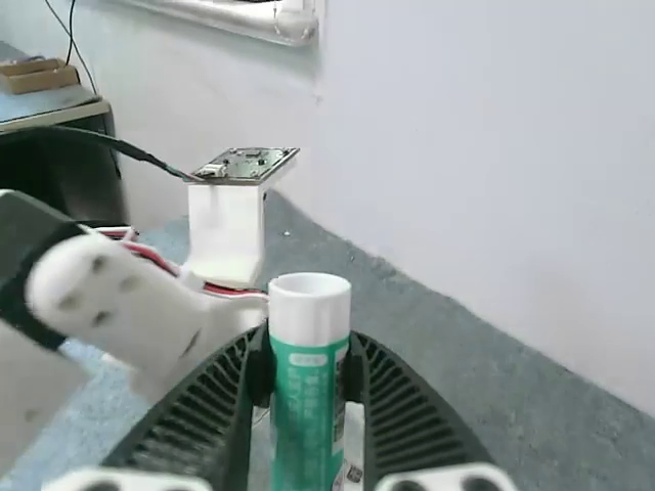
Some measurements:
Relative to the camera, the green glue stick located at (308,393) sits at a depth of 4.5 inches.
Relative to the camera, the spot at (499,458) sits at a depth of 15.1 inches.
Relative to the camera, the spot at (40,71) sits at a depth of 46.7 inches.
